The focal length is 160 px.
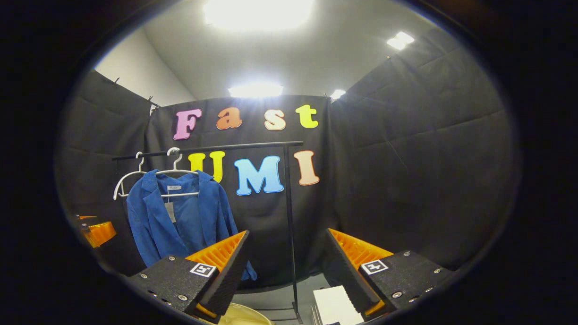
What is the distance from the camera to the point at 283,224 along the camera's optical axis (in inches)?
42.62

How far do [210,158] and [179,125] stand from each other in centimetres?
52.7

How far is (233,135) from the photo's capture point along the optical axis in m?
1.240

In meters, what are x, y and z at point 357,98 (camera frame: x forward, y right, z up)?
(0.959, 0.511, 0.543)

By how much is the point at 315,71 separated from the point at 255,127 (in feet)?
7.239

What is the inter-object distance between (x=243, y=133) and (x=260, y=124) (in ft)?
0.572

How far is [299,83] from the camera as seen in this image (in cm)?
295.2

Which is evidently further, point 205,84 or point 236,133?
point 205,84

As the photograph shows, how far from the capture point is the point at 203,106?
122.1cm

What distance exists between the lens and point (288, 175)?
53.1cm

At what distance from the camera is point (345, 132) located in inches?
44.22

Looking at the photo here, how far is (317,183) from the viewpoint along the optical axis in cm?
120.8

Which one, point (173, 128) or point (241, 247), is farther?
point (173, 128)

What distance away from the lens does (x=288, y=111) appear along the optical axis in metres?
1.330

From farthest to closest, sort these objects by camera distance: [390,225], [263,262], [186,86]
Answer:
[186,86], [263,262], [390,225]

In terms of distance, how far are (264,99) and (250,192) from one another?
3.210ft

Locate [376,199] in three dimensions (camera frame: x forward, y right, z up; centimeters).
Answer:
(73.9, 49.8, -23.5)

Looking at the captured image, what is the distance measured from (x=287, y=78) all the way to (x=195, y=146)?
254.0cm

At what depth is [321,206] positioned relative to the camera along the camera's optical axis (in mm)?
1188

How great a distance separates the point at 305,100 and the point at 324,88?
230.4cm

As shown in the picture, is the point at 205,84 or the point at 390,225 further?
the point at 205,84

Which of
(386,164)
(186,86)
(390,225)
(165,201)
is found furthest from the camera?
(186,86)

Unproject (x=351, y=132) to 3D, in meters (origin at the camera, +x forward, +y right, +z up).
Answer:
(1.051, 0.467, 0.256)
